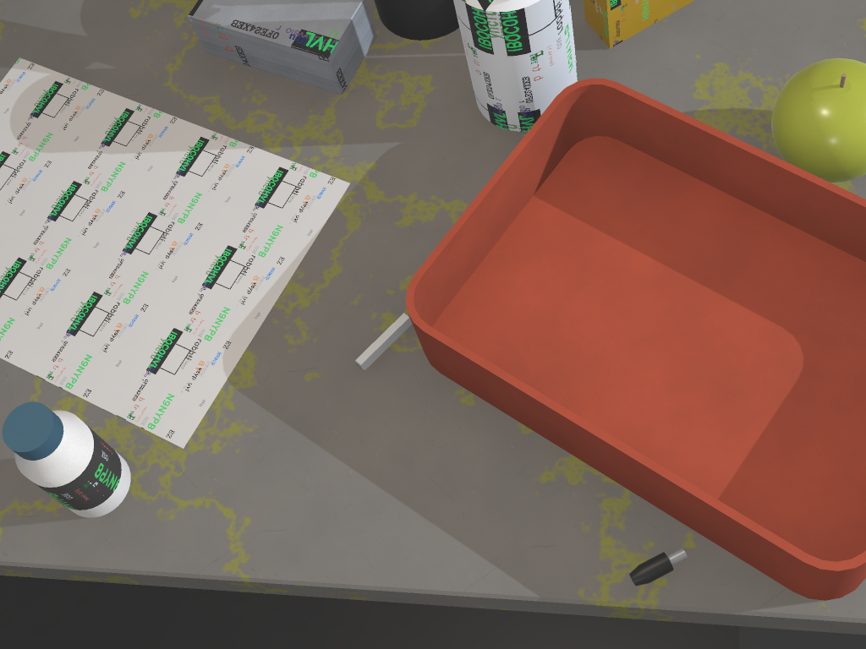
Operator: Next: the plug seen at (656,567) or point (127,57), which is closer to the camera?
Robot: The plug seen at (656,567)
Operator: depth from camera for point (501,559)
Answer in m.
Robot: ~0.707 m
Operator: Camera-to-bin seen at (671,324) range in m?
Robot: ~0.751 m
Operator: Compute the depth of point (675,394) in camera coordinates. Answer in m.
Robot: ~0.731 m
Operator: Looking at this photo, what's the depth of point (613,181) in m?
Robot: ~0.803 m
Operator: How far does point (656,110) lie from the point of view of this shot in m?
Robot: ~0.758 m
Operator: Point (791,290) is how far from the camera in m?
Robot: ~0.748 m
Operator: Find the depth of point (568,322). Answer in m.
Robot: ~0.764 m
